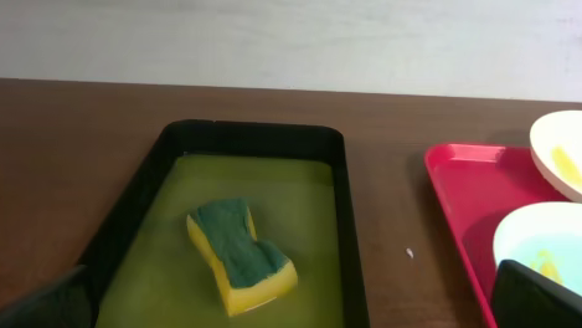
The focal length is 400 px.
### What is the depth value of pixel (353, 83)? Answer in a sentence.
Pixel (353, 83) has a depth from the camera of 61.4 centimeters.

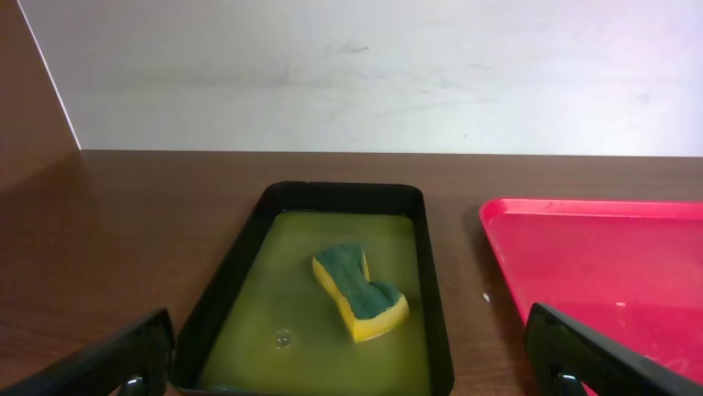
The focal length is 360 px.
### What is the depth value of pixel (354, 127)? Answer in a sentence.
Pixel (354, 127) has a depth from the camera of 60.4 centimeters.

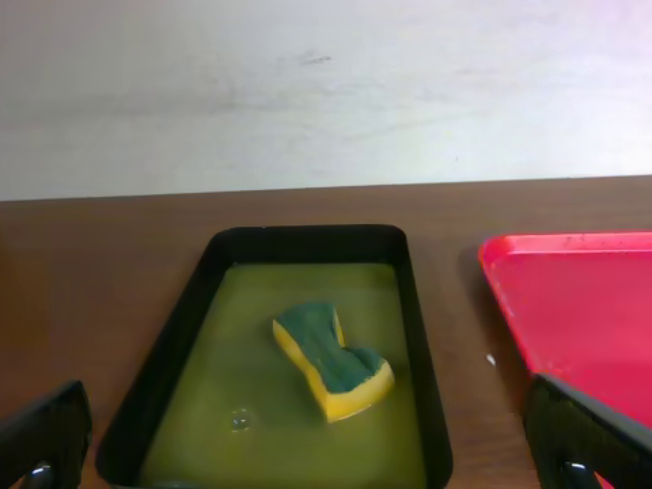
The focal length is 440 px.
### What is the depth value of pixel (63, 37)? Answer in a sentence.
Pixel (63, 37) has a depth from the camera of 53.5 centimeters.

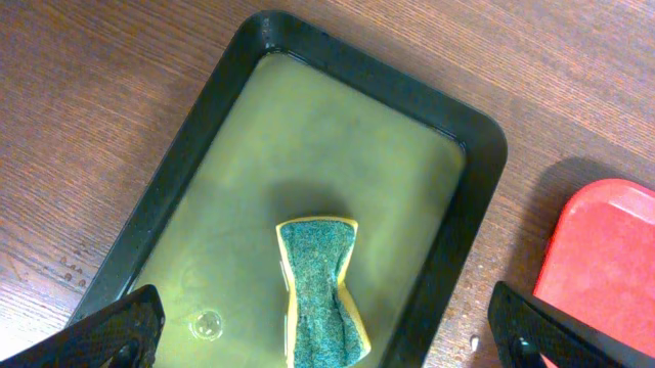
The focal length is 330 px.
### What is the depth value of pixel (243, 59)? Answer in a sentence.
Pixel (243, 59) has a depth from the camera of 22.3 centimeters.

